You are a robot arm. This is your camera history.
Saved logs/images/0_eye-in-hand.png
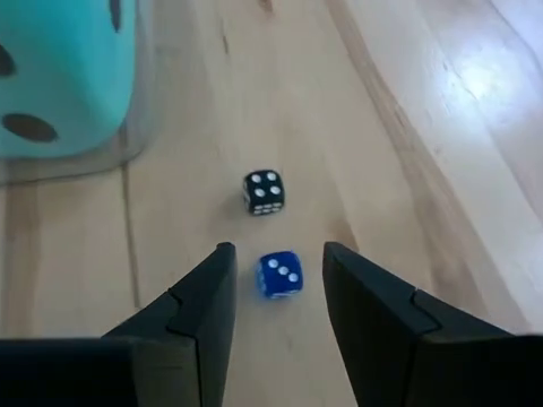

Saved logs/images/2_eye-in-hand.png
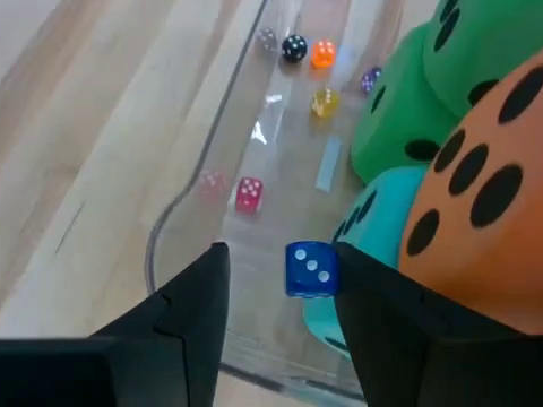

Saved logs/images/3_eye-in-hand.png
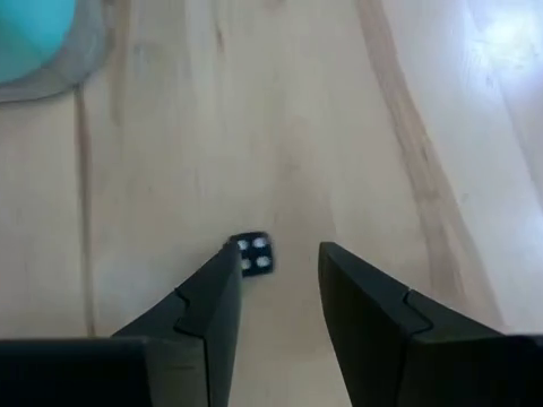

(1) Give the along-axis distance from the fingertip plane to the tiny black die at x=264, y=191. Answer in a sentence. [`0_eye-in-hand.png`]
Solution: Along the gripper's pointing direction, the tiny black die at x=264, y=191 lies ahead of the fingertips by 3.6 centimeters.
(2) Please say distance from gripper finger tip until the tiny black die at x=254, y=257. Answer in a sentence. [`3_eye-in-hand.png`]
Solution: The tiny black die at x=254, y=257 is located 1.1 centimeters from the end effector's fingertips.
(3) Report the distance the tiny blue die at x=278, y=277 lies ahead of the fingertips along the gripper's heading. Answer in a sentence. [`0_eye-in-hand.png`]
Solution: The gripper's remaining advance to be level with the tiny blue die at x=278, y=277 is 1.4 centimeters.
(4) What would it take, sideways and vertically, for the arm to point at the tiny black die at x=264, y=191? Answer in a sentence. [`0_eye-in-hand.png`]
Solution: Getting the TCP in line with the tiny black die at x=264, y=191 takes 0.6 centimeters left and 1.1 centimeters up.
